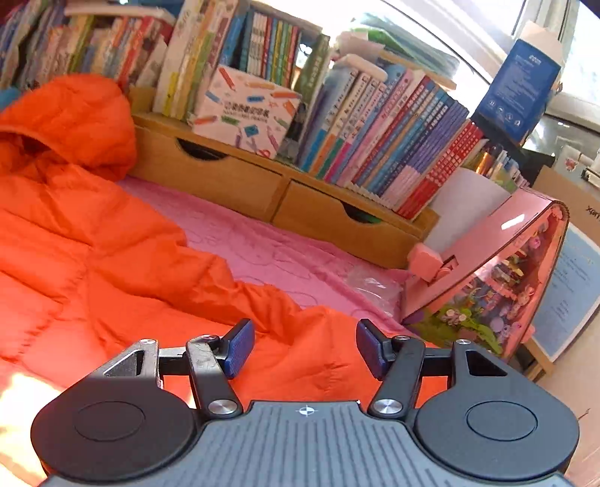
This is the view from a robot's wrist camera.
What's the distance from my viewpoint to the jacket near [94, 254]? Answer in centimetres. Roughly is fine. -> 15
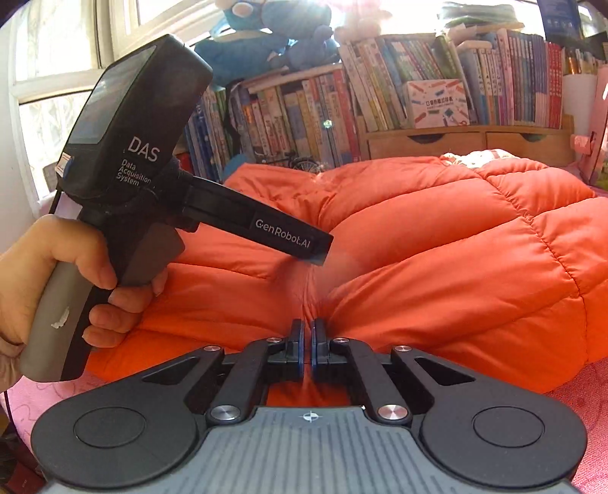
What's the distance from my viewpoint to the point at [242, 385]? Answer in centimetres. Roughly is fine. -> 7
